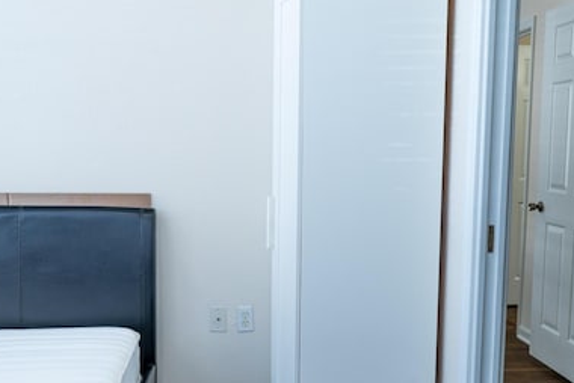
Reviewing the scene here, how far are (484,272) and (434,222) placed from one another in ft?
0.91

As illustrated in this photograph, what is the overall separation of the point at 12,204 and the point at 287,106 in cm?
122

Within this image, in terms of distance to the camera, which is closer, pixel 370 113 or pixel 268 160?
pixel 370 113

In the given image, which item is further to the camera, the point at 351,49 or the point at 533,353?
the point at 533,353

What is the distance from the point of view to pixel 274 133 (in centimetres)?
279

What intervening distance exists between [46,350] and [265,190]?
1071 mm

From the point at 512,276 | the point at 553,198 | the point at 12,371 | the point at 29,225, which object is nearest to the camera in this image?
the point at 12,371

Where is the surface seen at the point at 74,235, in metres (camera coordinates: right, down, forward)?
(-0.83, 0.17, 2.92)

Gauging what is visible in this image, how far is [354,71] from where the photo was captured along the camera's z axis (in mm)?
2419

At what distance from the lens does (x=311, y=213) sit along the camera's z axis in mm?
2429

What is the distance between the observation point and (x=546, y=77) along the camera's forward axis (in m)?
4.12

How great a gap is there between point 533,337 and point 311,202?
2329 millimetres

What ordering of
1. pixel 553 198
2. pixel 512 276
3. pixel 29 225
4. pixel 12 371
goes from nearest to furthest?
pixel 12 371 < pixel 29 225 < pixel 553 198 < pixel 512 276

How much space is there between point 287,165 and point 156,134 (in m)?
0.72

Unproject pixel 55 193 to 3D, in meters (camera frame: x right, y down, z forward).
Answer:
(-0.93, 0.01, 3.01)

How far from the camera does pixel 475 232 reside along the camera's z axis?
224cm

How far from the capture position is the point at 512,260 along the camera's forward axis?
5419 mm

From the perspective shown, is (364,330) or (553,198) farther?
(553,198)

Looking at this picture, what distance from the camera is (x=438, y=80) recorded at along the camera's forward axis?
2.43 metres

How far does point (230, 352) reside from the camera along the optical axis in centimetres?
311

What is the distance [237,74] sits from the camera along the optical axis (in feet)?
9.98

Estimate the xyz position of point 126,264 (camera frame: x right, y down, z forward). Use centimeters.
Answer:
(-63, 29, 294)

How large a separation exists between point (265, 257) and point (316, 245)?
2.24 feet
